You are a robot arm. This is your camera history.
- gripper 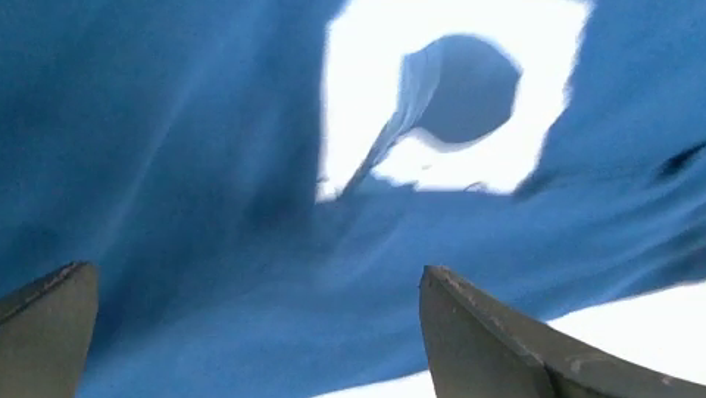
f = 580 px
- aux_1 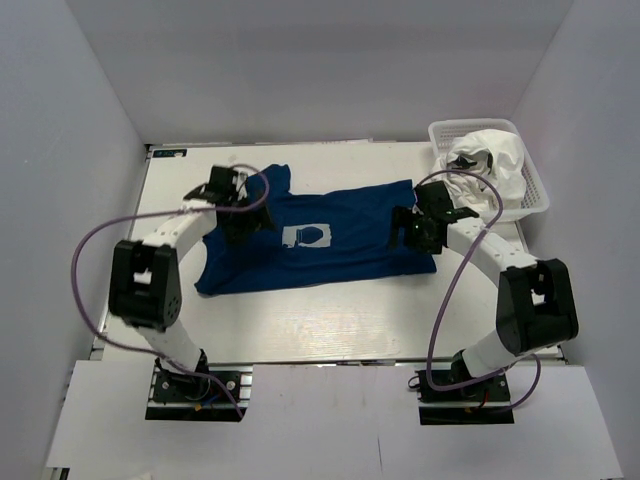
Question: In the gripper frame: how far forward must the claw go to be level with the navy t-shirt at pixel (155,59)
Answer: around 2.6 in

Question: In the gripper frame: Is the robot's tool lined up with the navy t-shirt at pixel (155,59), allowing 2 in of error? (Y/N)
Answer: Y

